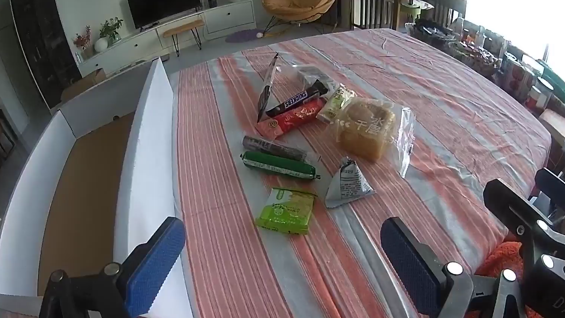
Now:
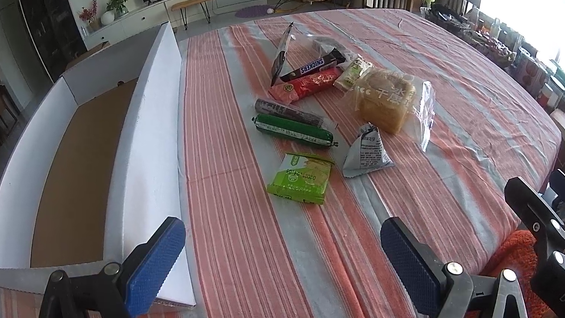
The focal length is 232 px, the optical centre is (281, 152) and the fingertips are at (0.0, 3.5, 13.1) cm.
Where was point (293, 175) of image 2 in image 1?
[278, 209]
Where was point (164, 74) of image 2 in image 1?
[157, 112]
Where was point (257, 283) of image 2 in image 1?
[249, 306]
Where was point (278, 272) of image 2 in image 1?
[268, 297]
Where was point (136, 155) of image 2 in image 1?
[136, 197]
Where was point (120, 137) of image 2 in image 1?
[121, 179]
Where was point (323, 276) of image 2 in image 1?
[309, 300]
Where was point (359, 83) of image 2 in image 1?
[340, 116]
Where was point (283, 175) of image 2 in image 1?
[269, 209]
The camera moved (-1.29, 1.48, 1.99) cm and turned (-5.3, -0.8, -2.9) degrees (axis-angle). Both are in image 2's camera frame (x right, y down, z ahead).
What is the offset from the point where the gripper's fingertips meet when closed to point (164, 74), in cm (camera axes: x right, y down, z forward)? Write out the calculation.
In image 1: (157, 112)
Lens distortion: too large to triangulate
Depth by eye ~ 28.2 cm
Right of the camera ~ -16.3 cm
Down from the camera ~ -10.8 cm
Offset = (right, down, depth) - fingertips = (-16.3, -10.8, 28.2) - (0.0, 3.5, 13.1) = (-16.3, -14.3, 15.1) cm
Between the fingers? no
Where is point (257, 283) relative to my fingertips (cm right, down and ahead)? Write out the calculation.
In image 1: (249, 306)
Lens distortion: too large to triangulate
Depth by eye ~ 16.8 cm
Right of the camera ~ -1.9 cm
Down from the camera ~ 10.7 cm
Offset = (right, down, depth) - fingertips = (-1.9, 10.7, 16.8) - (0.0, 3.5, 13.1) = (-1.9, 7.2, 3.7) cm
Between the fingers? no
